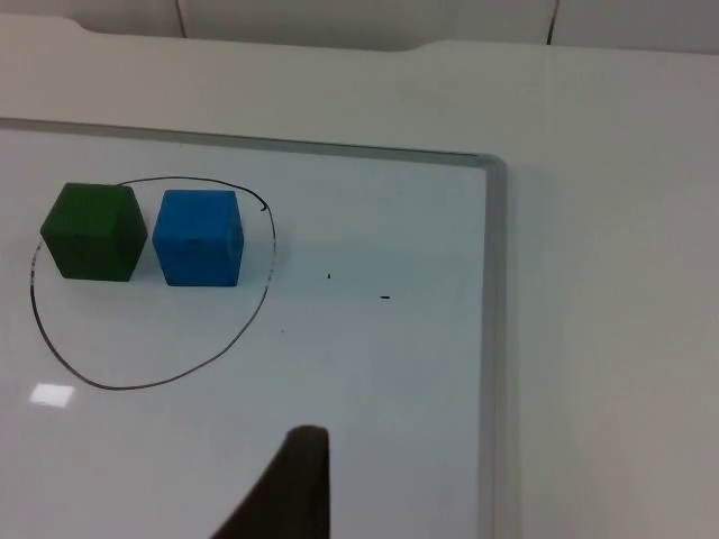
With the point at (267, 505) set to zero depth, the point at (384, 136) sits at 52.6cm.
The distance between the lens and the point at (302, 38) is 77.0cm.
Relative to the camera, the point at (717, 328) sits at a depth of 47.0cm.
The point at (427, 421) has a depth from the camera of 41.6cm.
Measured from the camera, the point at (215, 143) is 60.2cm away.
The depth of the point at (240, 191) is 56.0cm.
